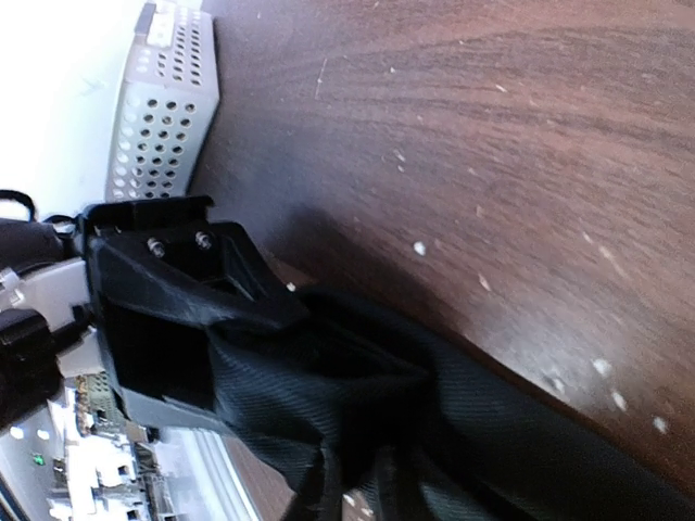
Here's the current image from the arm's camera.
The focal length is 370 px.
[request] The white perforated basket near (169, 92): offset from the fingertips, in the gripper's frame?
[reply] 0.140 metres left, then 0.107 metres up, then 0.202 metres forward
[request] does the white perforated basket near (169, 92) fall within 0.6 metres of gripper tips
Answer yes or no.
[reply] yes
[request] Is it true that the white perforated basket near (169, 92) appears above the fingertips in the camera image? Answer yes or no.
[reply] yes
